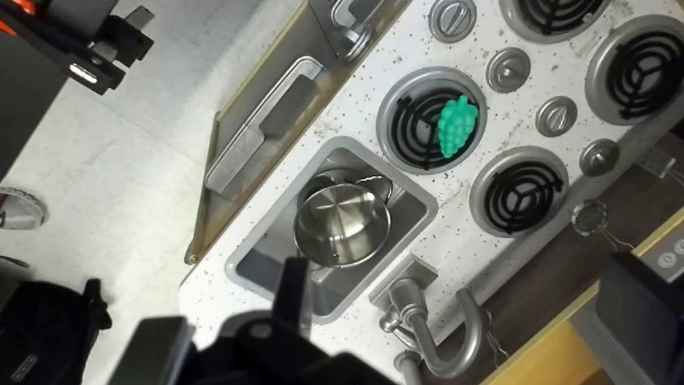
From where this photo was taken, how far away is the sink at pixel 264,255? 72.5 centimetres
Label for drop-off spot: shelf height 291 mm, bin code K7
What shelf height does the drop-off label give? 291 mm
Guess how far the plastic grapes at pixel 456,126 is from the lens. 63.2 centimetres
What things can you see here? There is a metal pot, a sink with a faucet, green toy grapes, stove burners and several knobs.
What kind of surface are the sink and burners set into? They are set into a white speckled countertop of what looks like a play kitchen.
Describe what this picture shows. A toy-like kitchen is seen from above, with a shiny metal pot in a grey sink and green plastic grapes on a stove burner.
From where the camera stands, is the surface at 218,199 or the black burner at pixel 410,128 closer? the black burner at pixel 410,128
